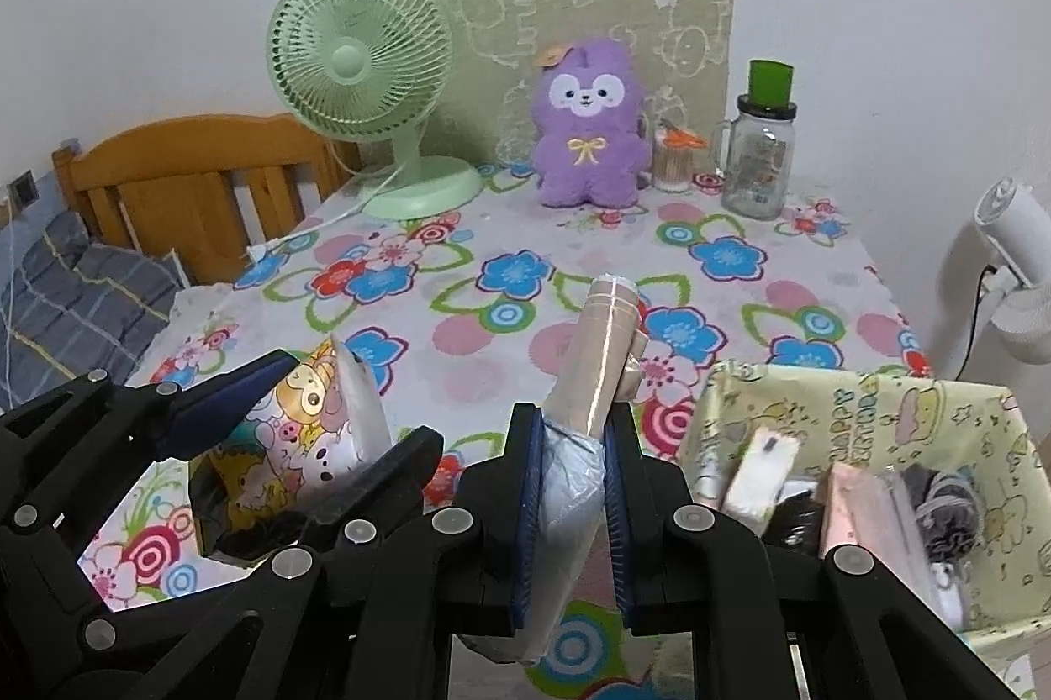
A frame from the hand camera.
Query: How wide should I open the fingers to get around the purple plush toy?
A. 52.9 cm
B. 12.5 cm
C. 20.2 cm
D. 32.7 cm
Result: B.
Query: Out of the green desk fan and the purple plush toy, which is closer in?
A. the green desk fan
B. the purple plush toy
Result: A.
